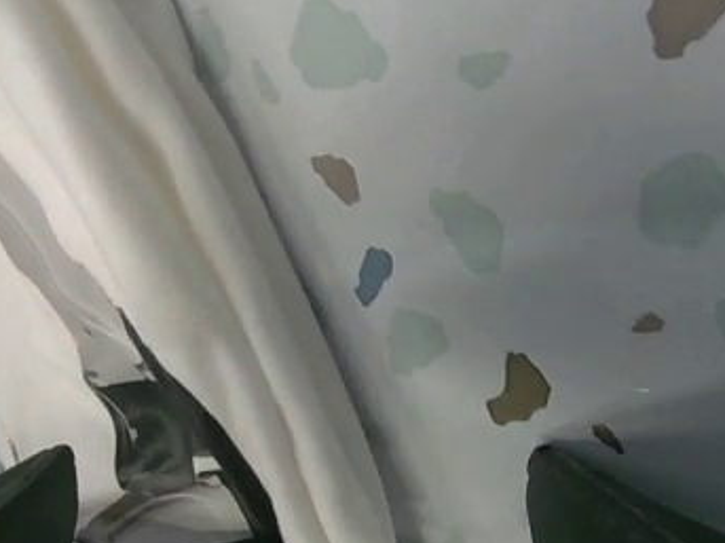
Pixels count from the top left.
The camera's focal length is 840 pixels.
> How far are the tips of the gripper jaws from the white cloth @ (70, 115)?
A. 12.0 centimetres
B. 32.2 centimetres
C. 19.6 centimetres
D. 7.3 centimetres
D. 7.3 centimetres
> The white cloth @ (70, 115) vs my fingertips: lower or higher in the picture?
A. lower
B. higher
B. higher
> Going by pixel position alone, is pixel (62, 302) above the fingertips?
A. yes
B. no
A. yes
